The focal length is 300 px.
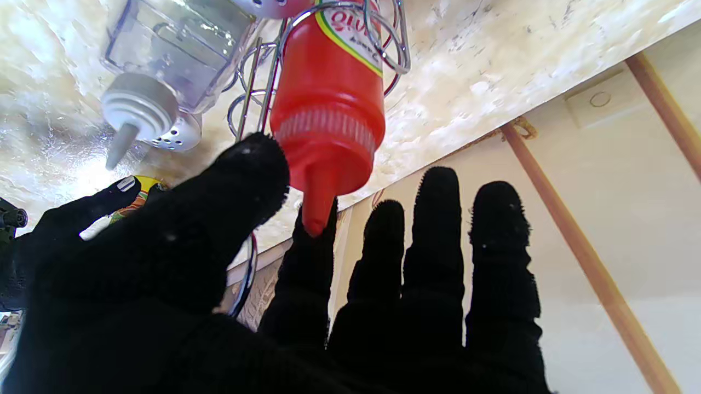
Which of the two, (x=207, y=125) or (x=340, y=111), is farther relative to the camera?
(x=207, y=125)

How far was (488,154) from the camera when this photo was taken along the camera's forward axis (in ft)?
1.02

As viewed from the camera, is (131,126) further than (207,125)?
No

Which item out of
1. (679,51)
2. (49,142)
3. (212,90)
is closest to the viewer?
(212,90)

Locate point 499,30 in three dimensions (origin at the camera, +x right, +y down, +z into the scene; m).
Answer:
(0.104, -0.117, 0.203)

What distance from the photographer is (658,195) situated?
195 mm

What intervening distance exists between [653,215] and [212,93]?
0.27 metres

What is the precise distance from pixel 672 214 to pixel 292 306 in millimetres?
241

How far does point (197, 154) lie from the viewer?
32.3 centimetres

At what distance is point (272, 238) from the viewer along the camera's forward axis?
0.53 meters

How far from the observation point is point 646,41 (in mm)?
207

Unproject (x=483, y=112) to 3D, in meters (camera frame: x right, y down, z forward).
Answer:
(0.122, -0.080, 0.268)

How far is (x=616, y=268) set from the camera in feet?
0.65

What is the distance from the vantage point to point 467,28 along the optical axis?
202mm

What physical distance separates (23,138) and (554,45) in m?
0.50

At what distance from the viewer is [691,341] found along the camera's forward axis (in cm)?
16.2

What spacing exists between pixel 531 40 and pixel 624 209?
0.14 metres

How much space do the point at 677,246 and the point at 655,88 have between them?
0.396 ft

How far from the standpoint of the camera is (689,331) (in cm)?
16.4

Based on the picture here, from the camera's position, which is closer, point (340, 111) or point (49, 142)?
point (340, 111)

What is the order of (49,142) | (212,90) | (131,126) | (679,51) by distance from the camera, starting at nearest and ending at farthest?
(131,126)
(212,90)
(679,51)
(49,142)

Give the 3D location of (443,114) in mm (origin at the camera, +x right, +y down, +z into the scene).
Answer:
(87, -79, 270)

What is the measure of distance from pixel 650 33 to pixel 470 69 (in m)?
0.12
